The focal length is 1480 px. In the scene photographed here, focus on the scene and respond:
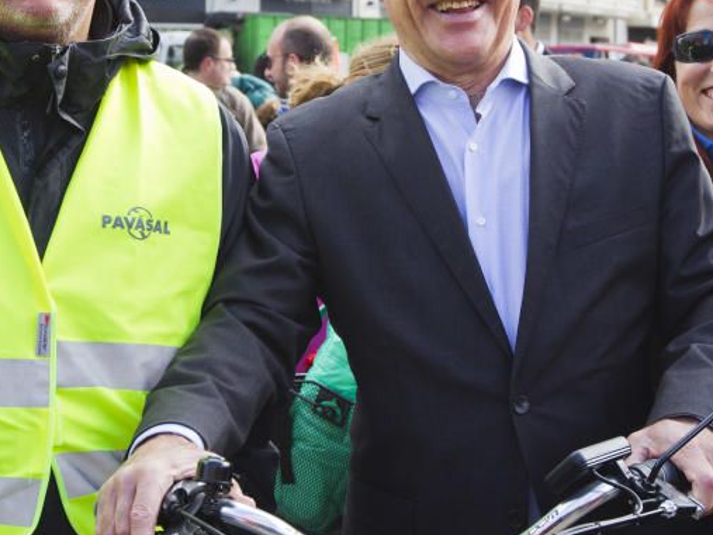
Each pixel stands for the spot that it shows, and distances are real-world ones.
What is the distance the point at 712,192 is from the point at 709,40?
4.66 feet

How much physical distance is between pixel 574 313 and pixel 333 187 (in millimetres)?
561

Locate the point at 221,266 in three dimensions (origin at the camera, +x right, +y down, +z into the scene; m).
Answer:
(-0.29, 0.00, 3.16)

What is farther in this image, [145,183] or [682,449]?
[145,183]

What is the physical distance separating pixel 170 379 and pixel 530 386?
27.8 inches

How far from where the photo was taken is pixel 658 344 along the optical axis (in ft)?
10.2

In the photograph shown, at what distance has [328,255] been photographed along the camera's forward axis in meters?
3.08

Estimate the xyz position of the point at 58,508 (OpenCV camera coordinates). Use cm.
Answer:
(-58, 47, 289)

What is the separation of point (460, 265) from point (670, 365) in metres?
0.45

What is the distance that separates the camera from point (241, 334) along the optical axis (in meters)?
2.97

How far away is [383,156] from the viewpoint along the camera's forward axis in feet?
10.1

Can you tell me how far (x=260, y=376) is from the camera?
294 cm

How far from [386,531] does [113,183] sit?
2.99 feet

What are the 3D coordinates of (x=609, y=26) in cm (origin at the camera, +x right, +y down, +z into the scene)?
(891, -851, 5258)

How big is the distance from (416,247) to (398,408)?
0.33 m

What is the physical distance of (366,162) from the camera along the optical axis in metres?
3.10

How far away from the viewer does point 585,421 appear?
2967 millimetres

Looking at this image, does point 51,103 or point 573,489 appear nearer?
point 573,489

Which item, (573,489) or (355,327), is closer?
(573,489)

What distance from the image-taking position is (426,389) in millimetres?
2994

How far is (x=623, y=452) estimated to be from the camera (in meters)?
2.37
